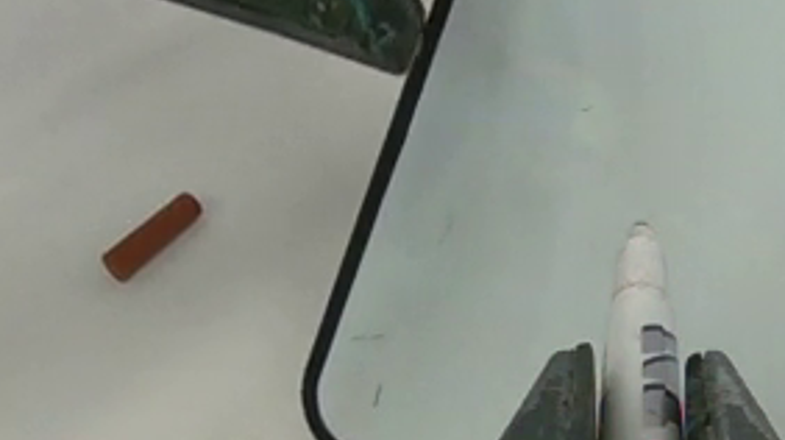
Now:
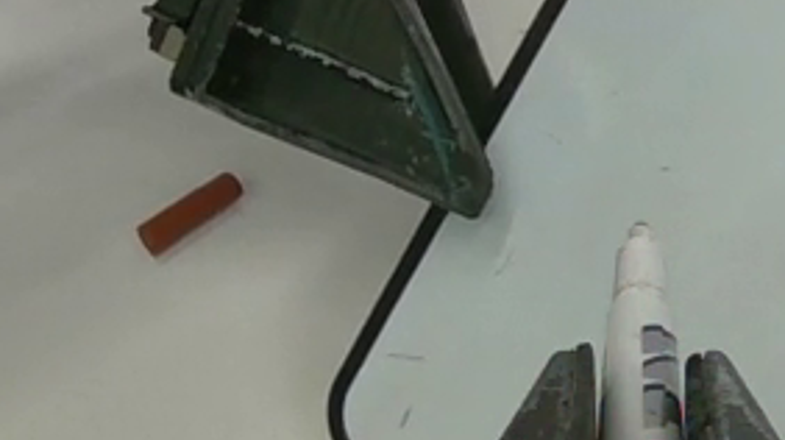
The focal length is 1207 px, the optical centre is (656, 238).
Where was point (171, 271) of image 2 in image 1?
[139, 296]
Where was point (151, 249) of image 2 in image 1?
[117, 275]
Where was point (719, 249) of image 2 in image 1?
[650, 179]
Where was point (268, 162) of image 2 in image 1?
[223, 177]
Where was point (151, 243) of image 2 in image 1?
[116, 270]
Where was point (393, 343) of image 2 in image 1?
[356, 327]
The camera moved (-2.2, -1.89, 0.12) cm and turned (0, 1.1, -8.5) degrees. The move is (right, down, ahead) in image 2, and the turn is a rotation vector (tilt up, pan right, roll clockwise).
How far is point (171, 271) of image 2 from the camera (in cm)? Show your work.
Match in image 1: (139, 296)
Lens distortion: small
With the camera's turn undone = (139, 296) rotated by (0, -1.1, 8.5) degrees = (108, 217)
Parallax in x = 108 - 171 = -63 px
Pixels from centre = 108 - 656 = -548 px
Depth = (focal length * move right - pixels from centre * move ahead) / parallax = (1207 * (-2.2) - (-548) * 0.12) / (-63) = (-2655.4 - (-65.76)) / (-63) = -2589.64 / (-63) = 41.1 cm
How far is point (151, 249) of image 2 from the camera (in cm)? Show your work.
Match in image 1: (117, 275)
Lens distortion: small
With the camera's turn undone = (117, 275) rotated by (0, -1.1, 8.5) degrees = (89, 193)
Parallax in x = 89 - 151 = -62 px
Pixels from centre = 89 - 656 = -567 px
Depth = (focal length * move right - pixels from centre * move ahead) / parallax = (1207 * (-2.2) - (-567) * 0.12) / (-62) = (-2655.4 - (-68.04)) / (-62) = -2587.36 / (-62) = 41.7 cm
